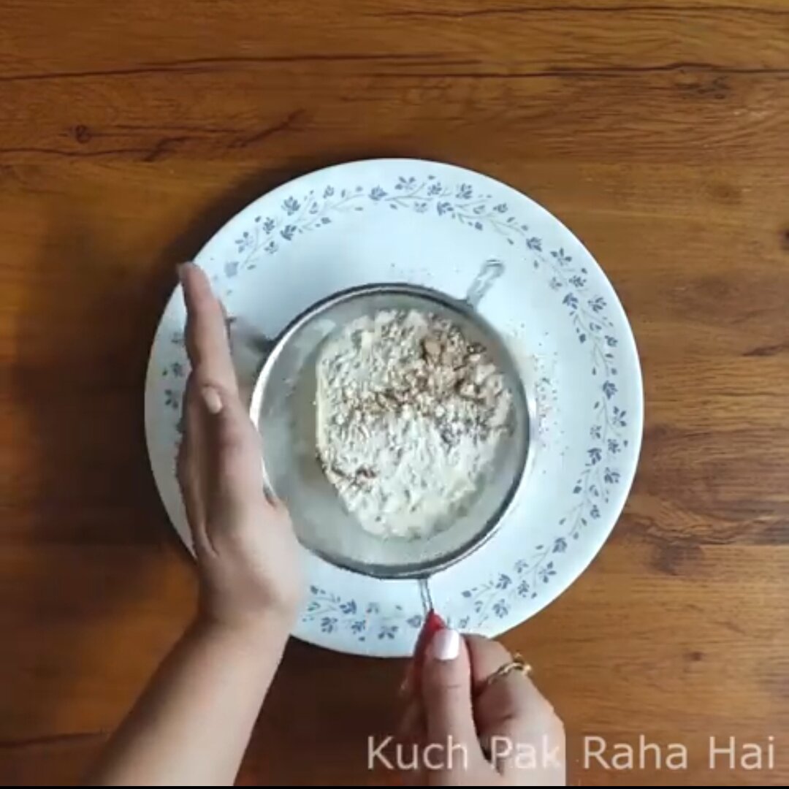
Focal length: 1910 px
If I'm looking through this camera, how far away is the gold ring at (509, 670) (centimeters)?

Roughly 92.9 centimeters.

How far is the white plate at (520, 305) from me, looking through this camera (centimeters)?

Looks like 96.6 centimeters.

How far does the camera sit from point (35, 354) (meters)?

Somewhere near 0.970 meters.

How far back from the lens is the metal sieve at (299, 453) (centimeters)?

Close to 95.2 centimeters.

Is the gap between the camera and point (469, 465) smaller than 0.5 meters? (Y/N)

N

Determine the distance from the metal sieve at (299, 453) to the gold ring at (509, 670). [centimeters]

Roughly 14.9 centimeters.

